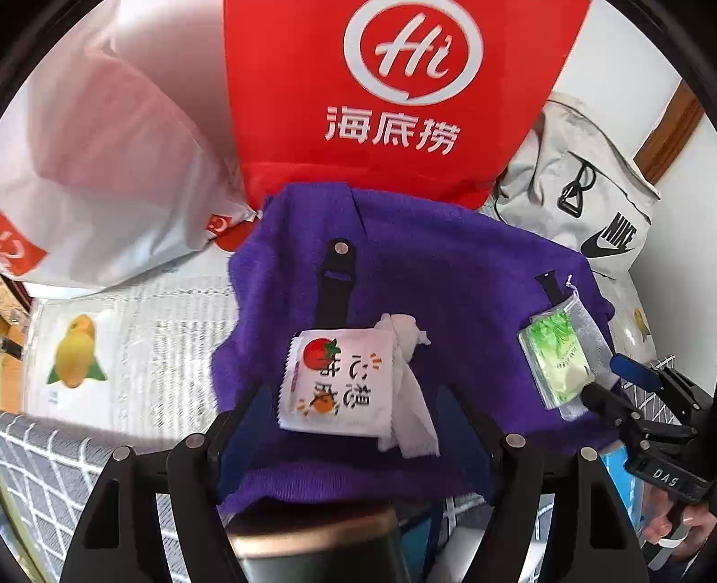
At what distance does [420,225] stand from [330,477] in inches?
7.81

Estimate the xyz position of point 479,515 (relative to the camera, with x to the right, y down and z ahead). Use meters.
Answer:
(0.088, 0.158, 0.136)

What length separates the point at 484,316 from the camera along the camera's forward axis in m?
0.21

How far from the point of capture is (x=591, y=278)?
0.772 feet

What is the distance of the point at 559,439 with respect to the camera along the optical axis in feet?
0.54

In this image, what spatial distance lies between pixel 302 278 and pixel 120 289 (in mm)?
162

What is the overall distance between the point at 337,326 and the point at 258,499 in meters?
0.12

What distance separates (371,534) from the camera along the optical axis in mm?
83

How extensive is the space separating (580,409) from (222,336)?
0.31m

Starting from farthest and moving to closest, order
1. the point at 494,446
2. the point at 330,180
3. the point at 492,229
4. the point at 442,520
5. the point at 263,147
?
the point at 492,229 → the point at 330,180 → the point at 263,147 → the point at 442,520 → the point at 494,446

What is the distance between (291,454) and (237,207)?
201 millimetres

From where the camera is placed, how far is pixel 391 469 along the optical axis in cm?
12.6

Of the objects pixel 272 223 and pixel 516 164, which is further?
pixel 516 164

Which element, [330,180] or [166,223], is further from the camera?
[330,180]

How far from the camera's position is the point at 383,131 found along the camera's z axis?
0.569 feet

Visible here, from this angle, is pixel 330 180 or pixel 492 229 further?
pixel 492 229

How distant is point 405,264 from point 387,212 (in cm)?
4.5

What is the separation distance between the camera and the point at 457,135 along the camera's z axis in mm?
176

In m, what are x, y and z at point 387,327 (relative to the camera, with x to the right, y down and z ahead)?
(0.018, 0.022, 0.169)

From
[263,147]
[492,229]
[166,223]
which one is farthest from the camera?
[492,229]

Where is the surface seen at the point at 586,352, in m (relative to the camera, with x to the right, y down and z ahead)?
(0.219, 0.053, 0.194)

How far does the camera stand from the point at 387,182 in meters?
0.21

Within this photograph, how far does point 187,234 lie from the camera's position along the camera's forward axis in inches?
6.99
